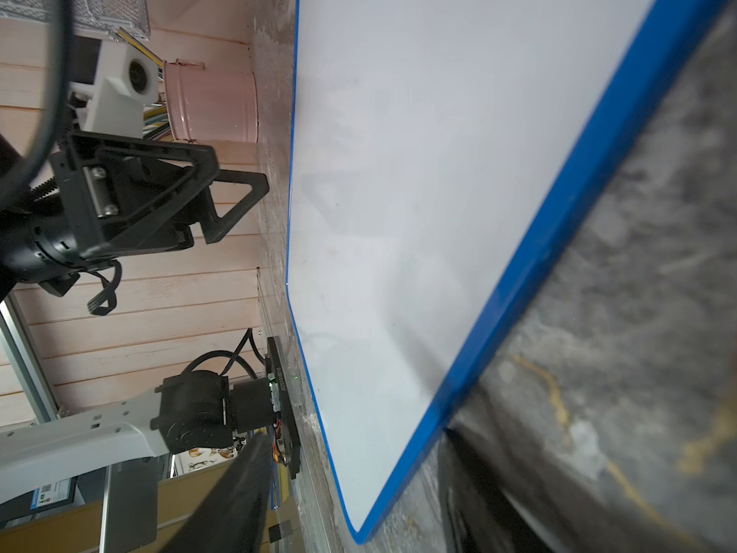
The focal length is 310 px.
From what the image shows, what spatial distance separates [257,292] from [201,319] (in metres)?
0.131

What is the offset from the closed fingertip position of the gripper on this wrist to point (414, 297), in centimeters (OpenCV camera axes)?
(1.8, -4.3, 0.7)

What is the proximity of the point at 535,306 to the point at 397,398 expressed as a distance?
3.03 inches

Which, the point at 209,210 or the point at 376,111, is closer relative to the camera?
the point at 376,111

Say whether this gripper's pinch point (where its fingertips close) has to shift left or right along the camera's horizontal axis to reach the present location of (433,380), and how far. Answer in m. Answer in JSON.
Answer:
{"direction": "right", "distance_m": 0.024}

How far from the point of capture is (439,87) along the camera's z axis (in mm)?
76

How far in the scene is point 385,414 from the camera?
0.139m

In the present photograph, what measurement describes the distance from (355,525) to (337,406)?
64 mm

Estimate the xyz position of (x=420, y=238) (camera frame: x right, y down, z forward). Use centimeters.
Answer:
(1.5, -1.1, 9.3)

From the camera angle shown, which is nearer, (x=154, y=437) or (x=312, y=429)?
(x=312, y=429)

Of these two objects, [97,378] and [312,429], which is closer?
[312,429]

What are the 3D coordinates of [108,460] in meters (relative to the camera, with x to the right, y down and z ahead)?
(-0.288, 0.190, 0.334)

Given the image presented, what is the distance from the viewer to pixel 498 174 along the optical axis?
0.214 feet

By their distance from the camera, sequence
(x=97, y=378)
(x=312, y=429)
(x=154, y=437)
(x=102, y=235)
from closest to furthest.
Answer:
(x=102, y=235) → (x=312, y=429) → (x=154, y=437) → (x=97, y=378)

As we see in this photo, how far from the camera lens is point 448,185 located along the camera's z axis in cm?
7.8

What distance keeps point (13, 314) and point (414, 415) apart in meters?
0.768

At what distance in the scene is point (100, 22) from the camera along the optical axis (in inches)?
14.68

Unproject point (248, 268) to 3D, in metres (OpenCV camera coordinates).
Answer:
(-0.264, -0.016, 0.663)

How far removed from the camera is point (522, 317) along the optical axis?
0.224 ft

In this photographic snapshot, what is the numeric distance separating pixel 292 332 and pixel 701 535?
0.318 metres

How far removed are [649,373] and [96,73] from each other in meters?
0.293

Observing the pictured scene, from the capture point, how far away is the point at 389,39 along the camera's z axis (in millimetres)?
92

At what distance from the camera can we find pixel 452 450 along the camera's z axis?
8.5 cm

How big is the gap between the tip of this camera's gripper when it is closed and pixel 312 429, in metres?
0.215

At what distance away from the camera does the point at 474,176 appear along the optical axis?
0.231ft

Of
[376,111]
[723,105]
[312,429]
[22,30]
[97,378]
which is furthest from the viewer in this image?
[97,378]

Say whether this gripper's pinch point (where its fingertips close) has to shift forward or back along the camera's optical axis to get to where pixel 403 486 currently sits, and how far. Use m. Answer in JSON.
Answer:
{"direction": "forward", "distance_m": 0.035}
